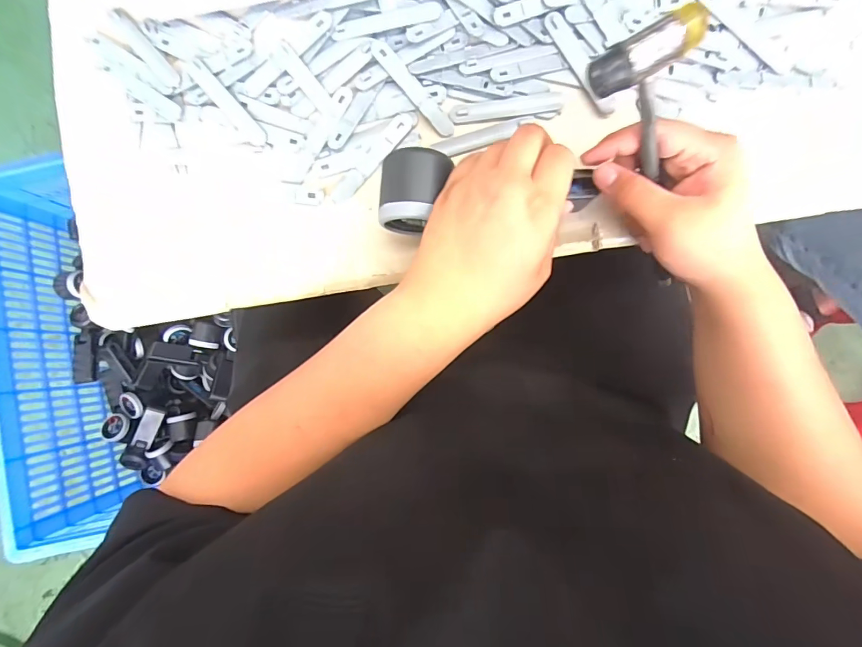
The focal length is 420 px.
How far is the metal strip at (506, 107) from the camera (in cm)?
35.3
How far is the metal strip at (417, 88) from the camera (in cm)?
35.3
